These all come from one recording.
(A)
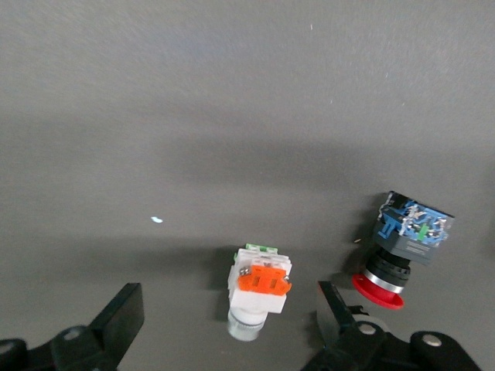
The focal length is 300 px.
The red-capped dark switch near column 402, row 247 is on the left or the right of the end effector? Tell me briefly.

Should be right.

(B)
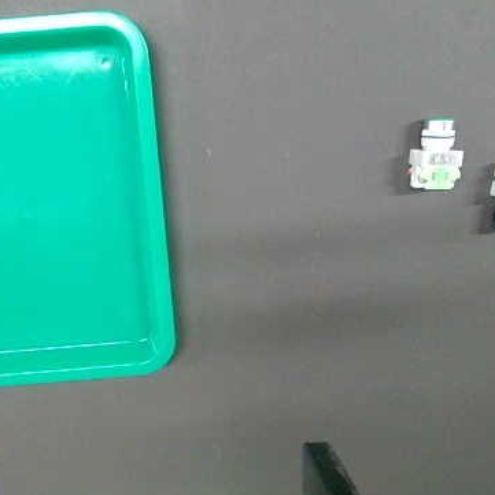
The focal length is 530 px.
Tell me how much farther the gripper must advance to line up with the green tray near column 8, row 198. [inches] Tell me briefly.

That'd be 13.8 inches.

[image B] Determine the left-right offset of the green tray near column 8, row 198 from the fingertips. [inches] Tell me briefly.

6.2 inches left, approximately.

